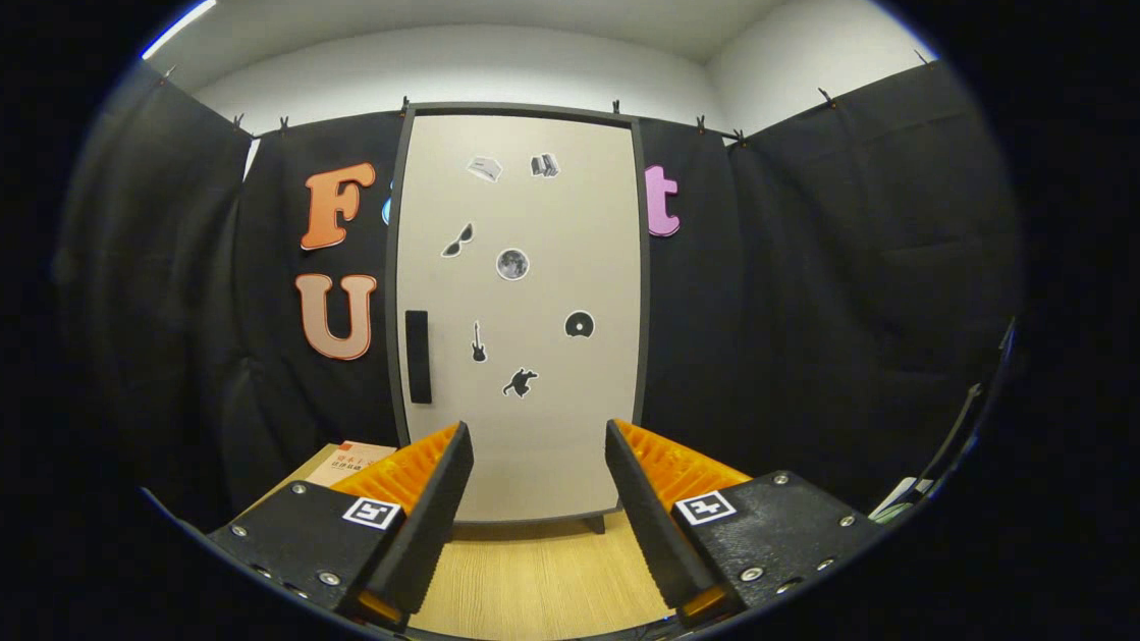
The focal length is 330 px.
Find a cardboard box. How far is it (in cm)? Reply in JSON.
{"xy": [351, 461], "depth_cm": 59.7}
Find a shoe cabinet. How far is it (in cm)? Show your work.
Pixel: (576, 212)
Opposite edges: (392, 312), (647, 318)
Apparent span = √((647 - 392)² + (318 - 312)²) = 255 px
Actual span ≈ 38.7 cm
Depth = focal length × actual span / apparent span = 330 × 38.7 / 255 = 50.1 cm
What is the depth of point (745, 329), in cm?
108.0
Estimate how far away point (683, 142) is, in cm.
122.6
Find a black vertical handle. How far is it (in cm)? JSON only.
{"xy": [419, 357], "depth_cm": 44.4}
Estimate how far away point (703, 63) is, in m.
1.310
